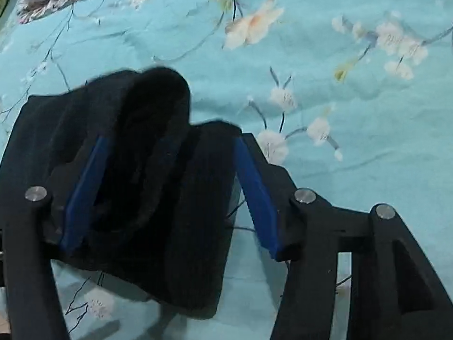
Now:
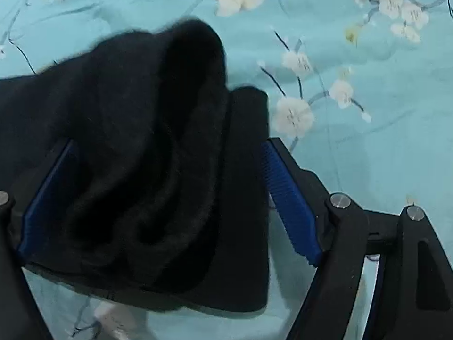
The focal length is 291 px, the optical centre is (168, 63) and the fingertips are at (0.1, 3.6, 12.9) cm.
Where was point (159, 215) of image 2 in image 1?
[111, 214]
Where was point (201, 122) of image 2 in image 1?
[160, 150]
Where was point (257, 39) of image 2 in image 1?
[252, 73]
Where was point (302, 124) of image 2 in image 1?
[276, 157]
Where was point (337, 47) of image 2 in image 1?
[325, 84]
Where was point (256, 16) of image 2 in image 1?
[257, 51]
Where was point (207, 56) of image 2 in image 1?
[175, 95]
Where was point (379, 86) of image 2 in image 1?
[360, 125]
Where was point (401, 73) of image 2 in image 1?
[386, 113]
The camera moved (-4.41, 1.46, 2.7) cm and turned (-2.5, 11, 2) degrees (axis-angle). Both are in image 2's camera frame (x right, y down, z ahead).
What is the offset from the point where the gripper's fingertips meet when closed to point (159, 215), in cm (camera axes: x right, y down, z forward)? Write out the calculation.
Match in image 1: (111, 214)
Lens distortion: noticeable, but triangulation still works here
Without the rotation = (111, 214) rotated by (2.5, -11, -2) degrees = (57, 209)
Parallax in x = 57 − 159 = -102 px
Pixels from centre = 57 − 168 = -111 px
Depth = (focal length × move right − pixels from centre × move ahead) / parallax = (291 × (-4.41) − (-111) × 2.7) / (-102) = (-1283.31 − (-299.7)) / (-102) = -983.61 / (-102) = 9.6 cm
Right of the camera ≈ -0.4 cm
Down from the camera ≈ 5.6 cm
Offset = (right, down, depth) − fingertips = (-0.4, 5.6, 9.6) − (0.1, 3.6, 12.9) = (-0.5, 2.0, -3.3) cm
Between the fingers? maybe
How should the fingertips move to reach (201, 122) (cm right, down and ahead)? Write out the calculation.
Match in image 1: (160, 150)
Lens distortion: small
Without the rotation = (160, 150) rotated by (2.5, -11, -2) degrees = (106, 139)
Parallax in x = 106 − 201 = -95 px
Pixels from centre = 106 − 168 = -62 px
Depth = (focal length × move right − pixels from centre × move ahead) / parallax = (291 × (-4.41) − (-62) × 2.7) / (-95) = (-1283.31 − (-167.4)) / (-95) = -1115.91 / (-95) = 11.7 cm
Right of the camera = (x − centre x) × depth / focal length = (201 − 168) × 11.7 / 291 = 1.3 cm
Down from the camera = (y − centre y) × depth / focal length = (122 − 63) × 11.7 / 291 = 2.4 cm
Offset = (right, down, depth) − fingertips = (1.3, 2.4, 11.7) − (0.1, 3.6, 12.9) = (1.2, -1.2, -1.2) cm
Between the fingers? maybe
